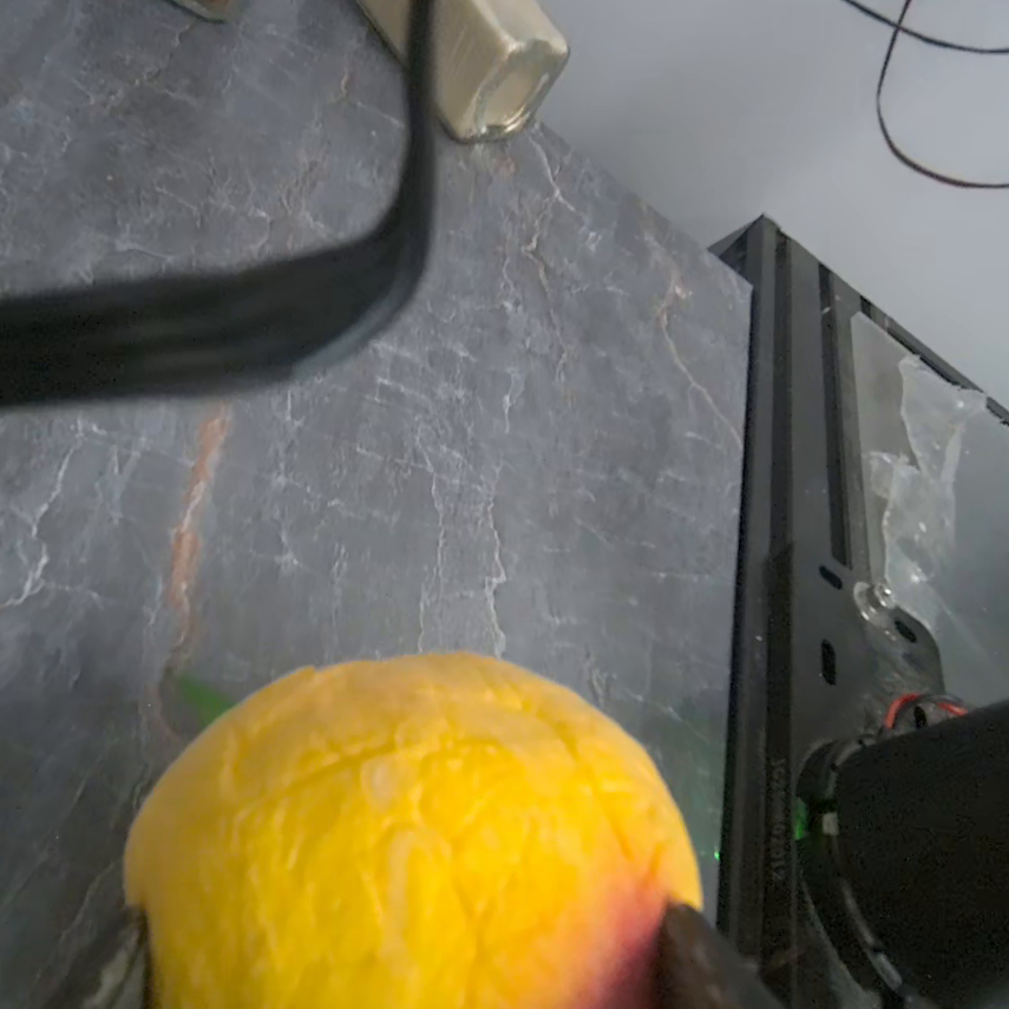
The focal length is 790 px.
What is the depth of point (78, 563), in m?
0.169
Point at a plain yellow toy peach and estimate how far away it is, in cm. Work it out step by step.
Position in the image: (412, 865)
Edge pixels: (149, 924), (657, 924)
Apparent span = 657 - 149 = 508 px
Actual span: about 5.3 cm
Distance from the camera = focal length * actual span / apparent span = 790 * 5.3 / 508 = 8.2 cm
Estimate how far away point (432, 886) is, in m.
0.077
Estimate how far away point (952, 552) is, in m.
0.330
